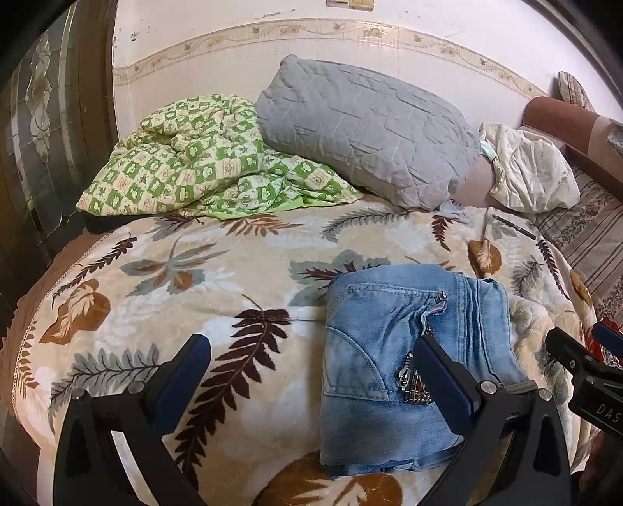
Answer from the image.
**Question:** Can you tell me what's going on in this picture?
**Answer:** Black robot grippers are reaching over a bed or sofa with a leaf-patterned cover, where folded denim, a grey pillow and a bunched-up green and white cloth are lying.

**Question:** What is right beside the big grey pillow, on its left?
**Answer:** A green and white patterned cloth

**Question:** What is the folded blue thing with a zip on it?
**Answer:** It looks like a folded piece of denim clothing.

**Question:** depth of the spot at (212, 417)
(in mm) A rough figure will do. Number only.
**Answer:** 169

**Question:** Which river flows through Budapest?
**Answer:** The Danube

